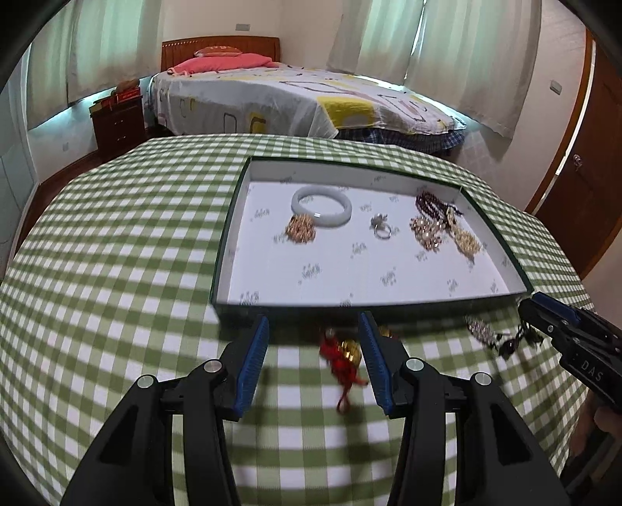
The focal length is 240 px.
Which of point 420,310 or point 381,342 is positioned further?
point 420,310

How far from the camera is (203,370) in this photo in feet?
0.233

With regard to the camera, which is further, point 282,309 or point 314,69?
point 314,69

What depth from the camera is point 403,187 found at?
0.323 meters

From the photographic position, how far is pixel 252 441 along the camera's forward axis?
0.369ft

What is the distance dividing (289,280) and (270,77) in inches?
39.87

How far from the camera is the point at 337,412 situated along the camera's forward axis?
5.26 inches

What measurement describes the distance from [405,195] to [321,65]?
7.738 feet

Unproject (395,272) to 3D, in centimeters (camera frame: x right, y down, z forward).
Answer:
(7.9, 1.1, 22.3)

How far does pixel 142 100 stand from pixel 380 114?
211.1cm

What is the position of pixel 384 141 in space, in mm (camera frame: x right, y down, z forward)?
(238, -404, 718)

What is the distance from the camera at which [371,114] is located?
593 millimetres

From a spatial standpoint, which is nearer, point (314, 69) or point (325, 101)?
point (325, 101)

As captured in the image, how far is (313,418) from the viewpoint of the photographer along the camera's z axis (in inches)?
5.08

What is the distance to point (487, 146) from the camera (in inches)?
48.50

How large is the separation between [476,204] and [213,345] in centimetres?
38.0

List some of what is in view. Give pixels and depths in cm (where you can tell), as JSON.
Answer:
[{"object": "green checked tablecloth", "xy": [117, 241], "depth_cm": 19.5}, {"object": "silver-banded watch", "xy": [486, 333], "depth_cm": 17.9}, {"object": "ring", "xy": [381, 228]}, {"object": "dark nightstand", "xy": [119, 123]}, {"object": "bed", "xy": [296, 97], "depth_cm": 50.3}, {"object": "wooden door", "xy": [583, 187]}]

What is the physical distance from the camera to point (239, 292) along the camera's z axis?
182 millimetres
